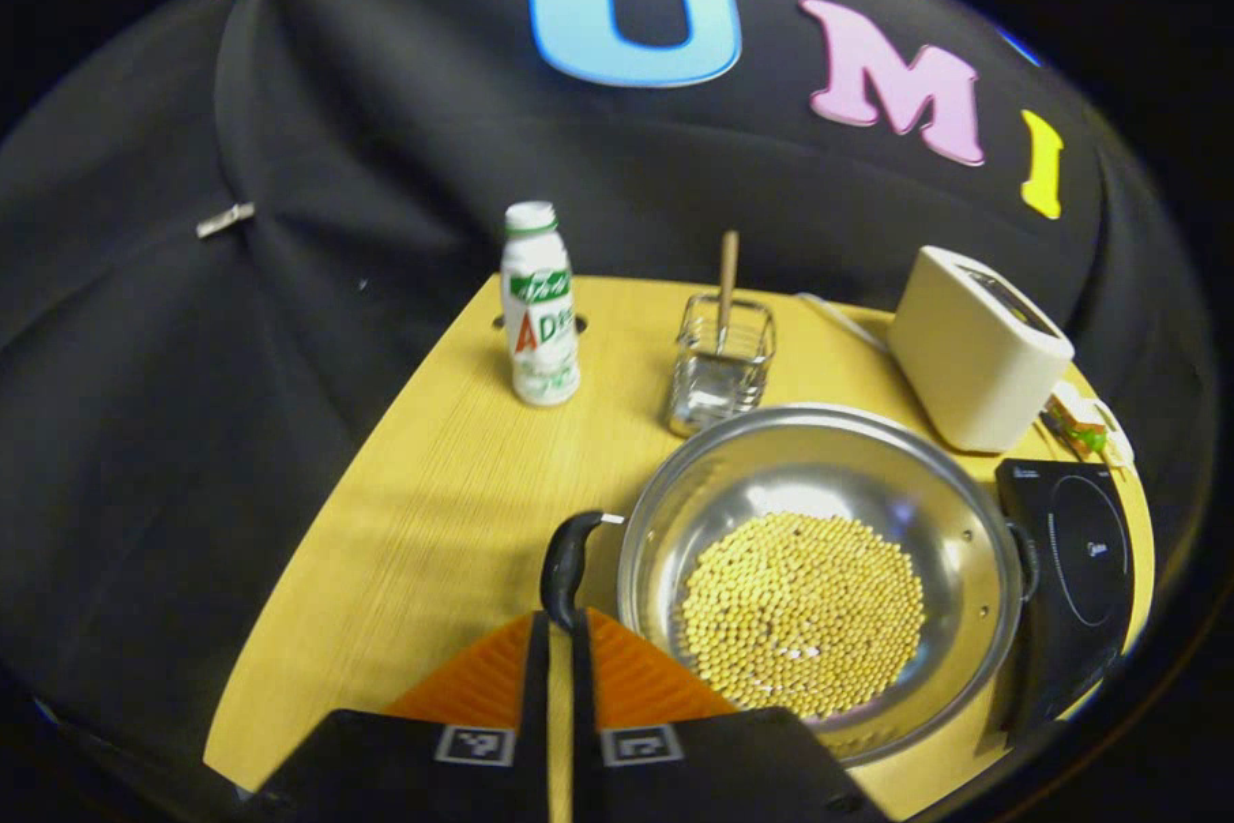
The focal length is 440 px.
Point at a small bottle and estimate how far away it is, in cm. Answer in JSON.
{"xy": [537, 262], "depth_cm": 30.5}
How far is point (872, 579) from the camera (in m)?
0.239
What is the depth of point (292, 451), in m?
0.632
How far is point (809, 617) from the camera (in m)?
0.229
